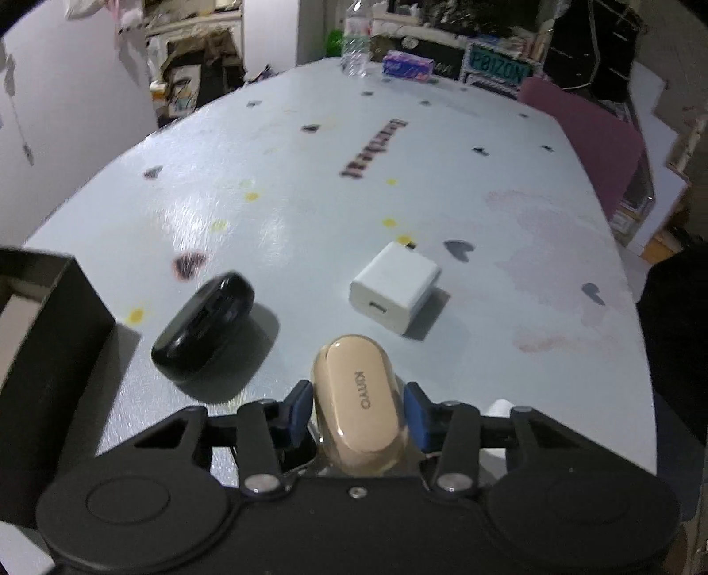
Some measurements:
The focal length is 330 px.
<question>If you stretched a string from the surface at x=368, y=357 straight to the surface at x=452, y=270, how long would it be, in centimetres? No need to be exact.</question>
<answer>Approximately 15 cm</answer>
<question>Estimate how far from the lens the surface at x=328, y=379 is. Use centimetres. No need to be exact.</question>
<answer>Approximately 13 cm</answer>
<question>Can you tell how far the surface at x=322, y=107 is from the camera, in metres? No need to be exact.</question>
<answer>Approximately 0.48 m</answer>
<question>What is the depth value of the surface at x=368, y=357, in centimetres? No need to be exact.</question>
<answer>Approximately 14 cm</answer>
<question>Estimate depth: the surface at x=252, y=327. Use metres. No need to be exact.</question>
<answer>Approximately 0.21 m</answer>
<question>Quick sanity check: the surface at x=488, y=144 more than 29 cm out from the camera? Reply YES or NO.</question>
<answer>YES</answer>
